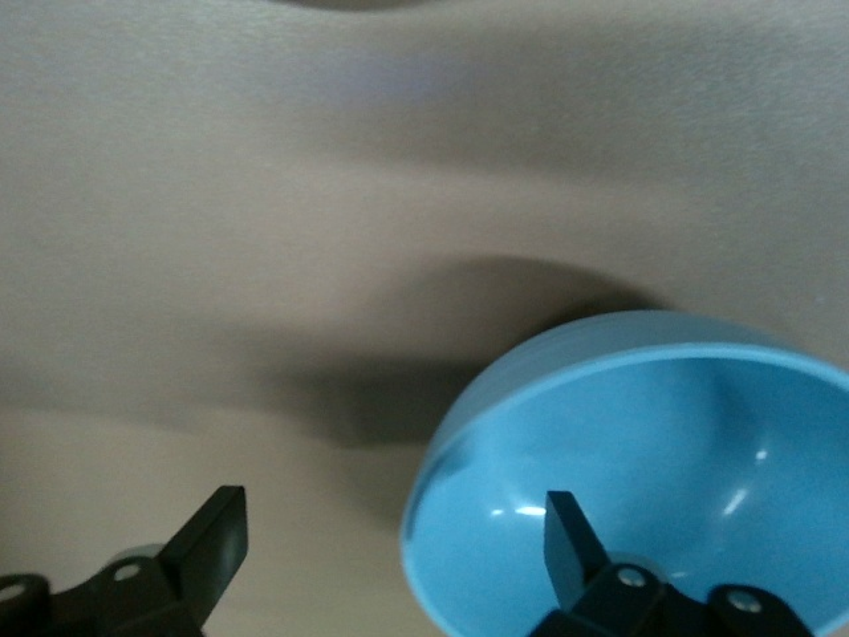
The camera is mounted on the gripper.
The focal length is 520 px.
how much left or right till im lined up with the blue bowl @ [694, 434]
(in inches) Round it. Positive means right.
4
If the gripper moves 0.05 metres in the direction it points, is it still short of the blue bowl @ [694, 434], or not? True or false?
False.
